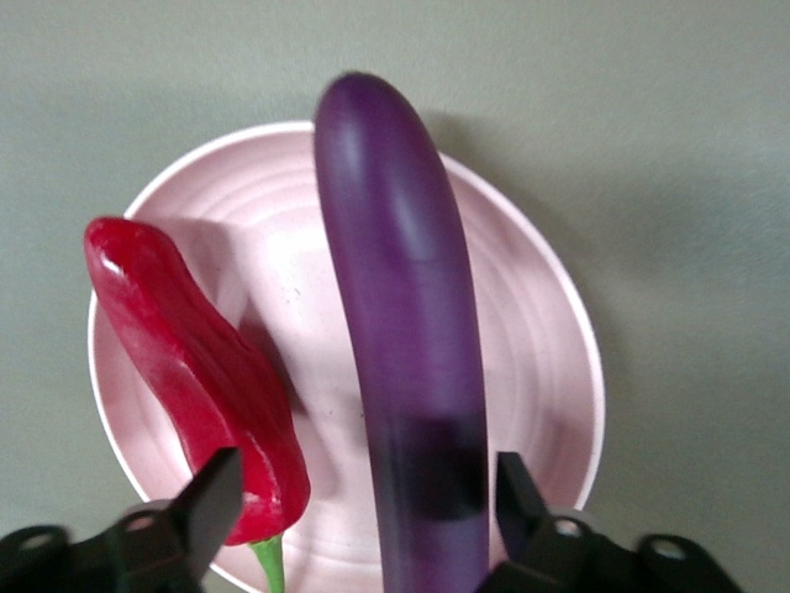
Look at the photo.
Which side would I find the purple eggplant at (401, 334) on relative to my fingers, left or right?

right

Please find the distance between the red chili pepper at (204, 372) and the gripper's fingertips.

around 7 cm

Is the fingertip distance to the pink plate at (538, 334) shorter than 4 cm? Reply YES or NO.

NO

